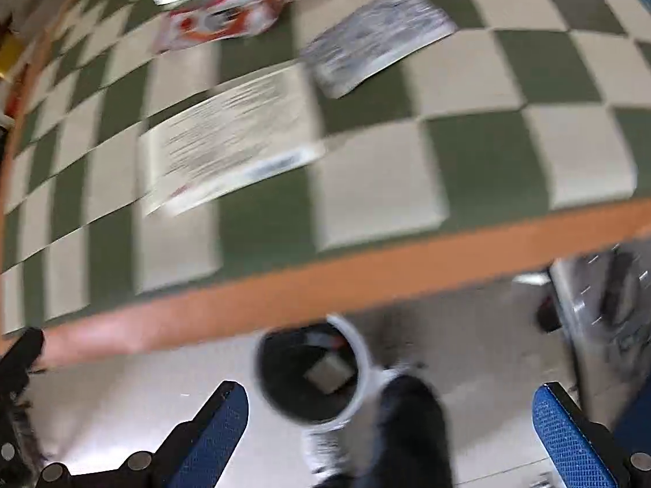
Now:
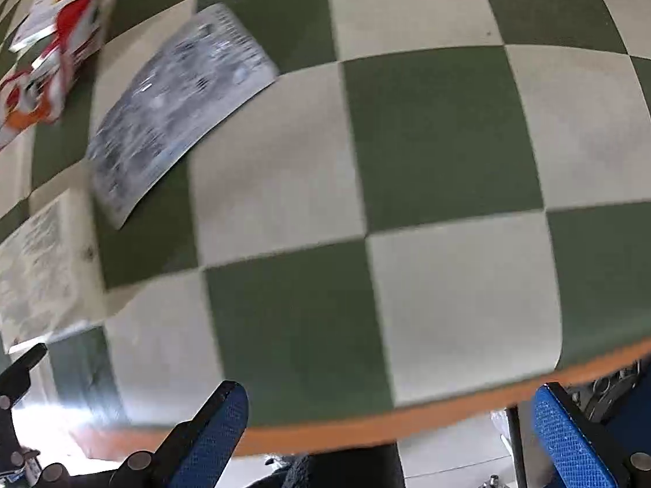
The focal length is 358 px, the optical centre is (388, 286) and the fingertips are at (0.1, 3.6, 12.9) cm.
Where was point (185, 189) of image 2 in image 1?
[398, 78]
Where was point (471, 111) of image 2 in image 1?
[560, 58]
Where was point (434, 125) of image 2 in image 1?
[545, 62]
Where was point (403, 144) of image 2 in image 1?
[532, 69]
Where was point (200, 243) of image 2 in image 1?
[418, 105]
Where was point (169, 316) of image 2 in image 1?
[390, 147]
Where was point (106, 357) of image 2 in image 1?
[312, 185]
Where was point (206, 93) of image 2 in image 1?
[416, 28]
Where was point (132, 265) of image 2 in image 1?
[356, 117]
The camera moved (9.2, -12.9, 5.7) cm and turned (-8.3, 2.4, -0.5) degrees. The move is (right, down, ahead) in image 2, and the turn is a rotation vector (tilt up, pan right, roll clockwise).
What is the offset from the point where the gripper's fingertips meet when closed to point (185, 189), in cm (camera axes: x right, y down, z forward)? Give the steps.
Same point in image 1: (398, 78)
Lens distortion: too large to triangulate
Estimated depth ≈ 13.2 cm
Right of the camera ≈ -8.8 cm
Down from the camera ≈ -4.2 cm
Offset = (right, down, depth) - fingertips = (-8.8, -4.2, 13.2) - (0.1, 3.6, 12.9) = (-8.9, -7.8, 0.3) cm
Would closing now pinch that exact spot? no
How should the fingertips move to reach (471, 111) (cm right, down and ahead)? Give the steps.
Same point in image 1: (560, 58)
Lens distortion: too large to triangulate
Estimated depth ≈ 12.4 cm
Right of the camera ≈ 3.2 cm
Down from the camera ≈ -6.8 cm
Offset = (right, down, depth) - fingertips = (3.2, -6.8, 12.4) - (0.1, 3.6, 12.9) = (3.1, -10.4, -0.5) cm
Would closing now pinch that exact spot? no
